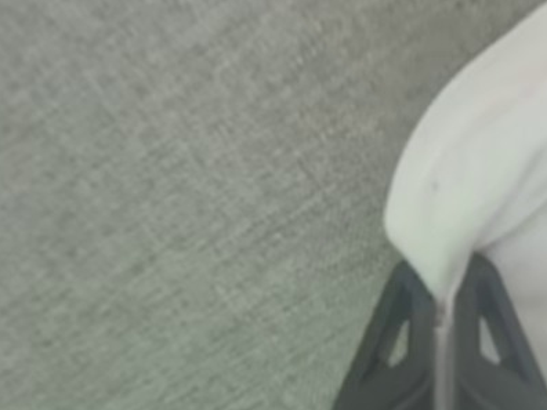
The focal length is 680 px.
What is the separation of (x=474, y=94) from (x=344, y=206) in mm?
27

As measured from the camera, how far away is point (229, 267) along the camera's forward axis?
11.6 centimetres

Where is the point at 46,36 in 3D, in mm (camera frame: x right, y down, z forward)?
(-35, -27, 122)

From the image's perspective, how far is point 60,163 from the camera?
4.90 inches

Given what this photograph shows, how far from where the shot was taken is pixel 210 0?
0.110 meters

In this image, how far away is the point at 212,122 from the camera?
0.113 meters

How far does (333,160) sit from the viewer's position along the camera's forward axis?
0.351 ft

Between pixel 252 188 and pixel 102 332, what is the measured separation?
0.038 metres

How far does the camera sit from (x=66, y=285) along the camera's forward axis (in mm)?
128

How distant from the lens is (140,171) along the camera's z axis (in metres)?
0.119

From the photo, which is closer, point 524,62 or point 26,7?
point 524,62

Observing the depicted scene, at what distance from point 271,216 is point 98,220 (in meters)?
0.030

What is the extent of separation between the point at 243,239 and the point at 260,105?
22 millimetres

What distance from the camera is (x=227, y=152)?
11.3 cm

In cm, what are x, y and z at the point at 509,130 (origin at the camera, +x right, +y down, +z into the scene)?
(3.3, -1.1, 9.2)

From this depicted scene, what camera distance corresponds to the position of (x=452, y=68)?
0.321 feet

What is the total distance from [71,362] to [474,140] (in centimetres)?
8.1

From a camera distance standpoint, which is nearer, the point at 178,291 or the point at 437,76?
the point at 437,76

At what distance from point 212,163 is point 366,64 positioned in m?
0.030

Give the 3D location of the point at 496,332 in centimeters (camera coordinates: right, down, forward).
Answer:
(2.9, 1.7, 8.5)
